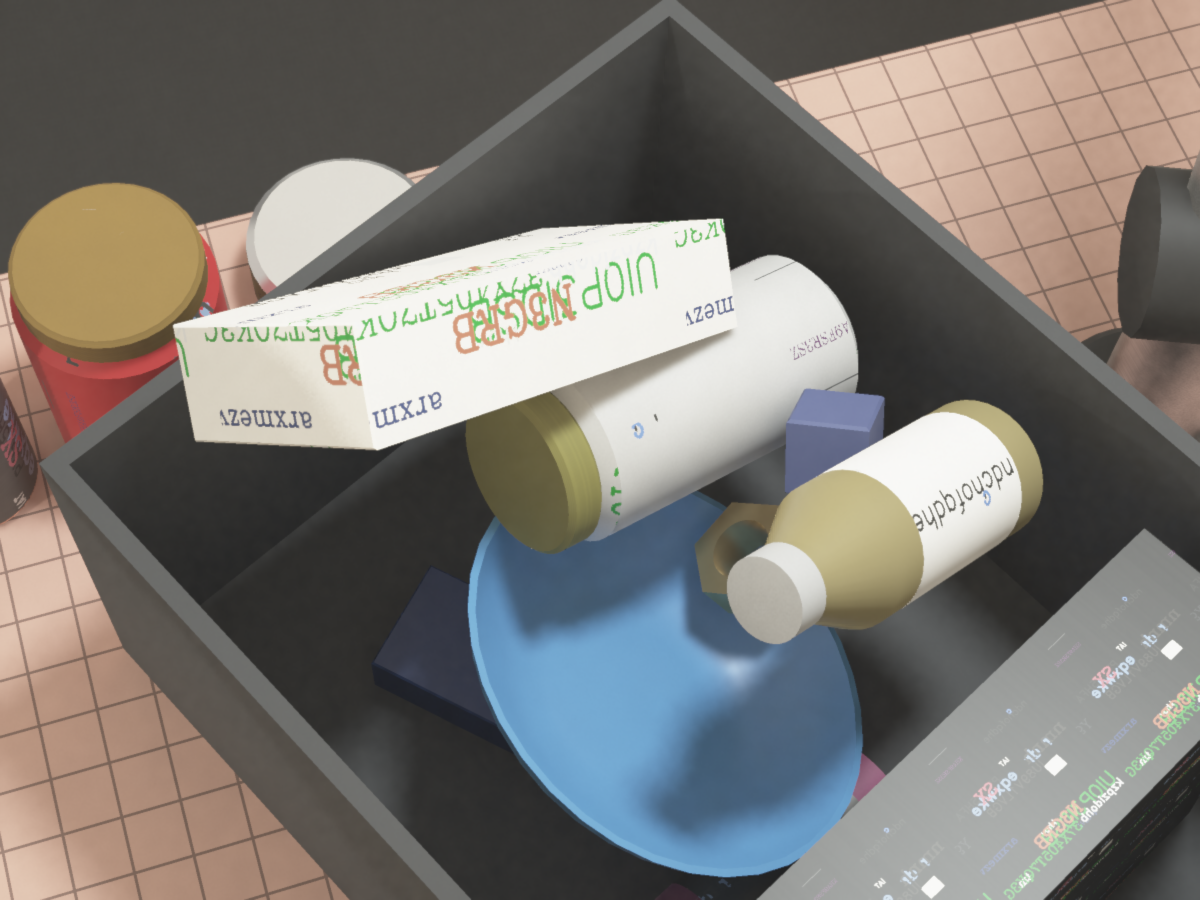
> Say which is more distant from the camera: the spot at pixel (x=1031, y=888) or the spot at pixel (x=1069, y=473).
the spot at pixel (x=1069, y=473)
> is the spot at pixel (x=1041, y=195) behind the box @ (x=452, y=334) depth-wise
yep
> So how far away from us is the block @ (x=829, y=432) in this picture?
76 cm
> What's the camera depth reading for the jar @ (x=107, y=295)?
81 cm
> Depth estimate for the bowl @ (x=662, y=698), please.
82 cm
